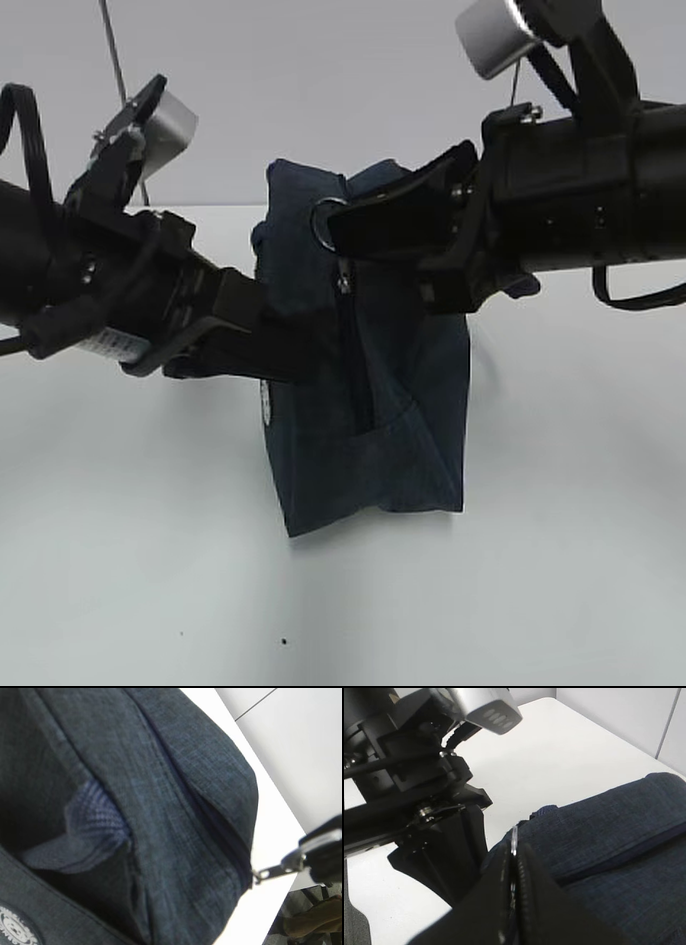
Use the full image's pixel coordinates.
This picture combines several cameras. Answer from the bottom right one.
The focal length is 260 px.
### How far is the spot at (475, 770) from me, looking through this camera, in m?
0.599

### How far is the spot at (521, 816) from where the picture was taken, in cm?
48.3

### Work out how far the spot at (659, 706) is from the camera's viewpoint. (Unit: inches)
20.1

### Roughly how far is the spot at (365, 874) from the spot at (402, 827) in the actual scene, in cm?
32.3

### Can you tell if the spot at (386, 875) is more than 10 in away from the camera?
Yes.

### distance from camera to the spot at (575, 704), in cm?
76.5

